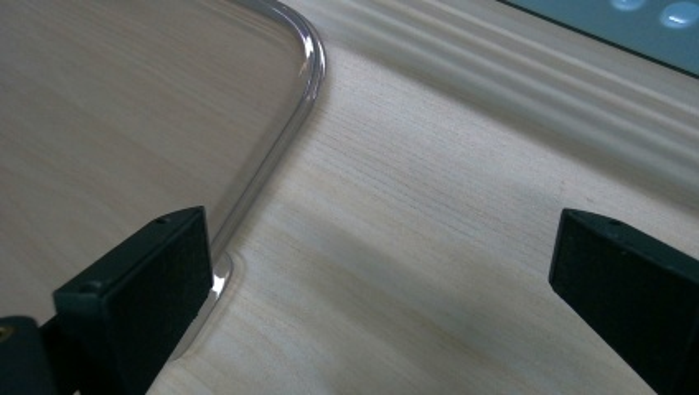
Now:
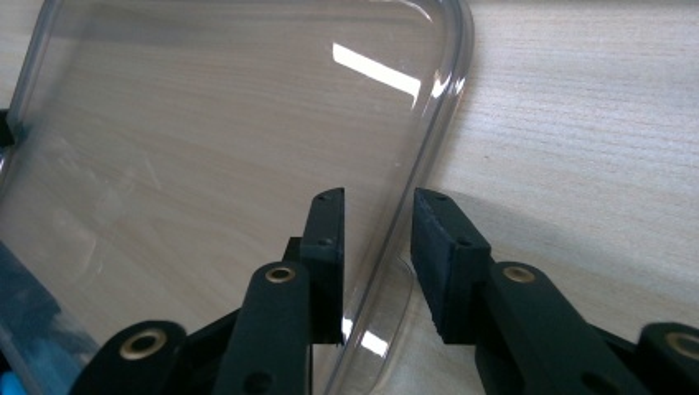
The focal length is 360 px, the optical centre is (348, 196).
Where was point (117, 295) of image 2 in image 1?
out of view
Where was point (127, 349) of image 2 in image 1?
on the gripper
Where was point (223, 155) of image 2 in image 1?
[97, 119]
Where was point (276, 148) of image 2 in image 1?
[156, 129]
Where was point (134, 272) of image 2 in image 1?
out of view
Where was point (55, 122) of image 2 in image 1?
out of view
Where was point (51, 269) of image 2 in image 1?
out of view
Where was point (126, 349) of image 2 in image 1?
on the gripper
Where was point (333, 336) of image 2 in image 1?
on the gripper
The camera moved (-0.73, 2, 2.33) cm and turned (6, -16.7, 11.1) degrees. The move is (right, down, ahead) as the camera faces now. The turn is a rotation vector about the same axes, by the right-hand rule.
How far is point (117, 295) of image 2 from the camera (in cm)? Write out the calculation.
In image 1: out of view, so can't triangulate
Estimated depth ≈ 17.4 cm
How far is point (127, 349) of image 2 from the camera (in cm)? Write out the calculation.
In image 1: it moves with the camera, so can't triangulate
Estimated depth ≈ 5.8 cm
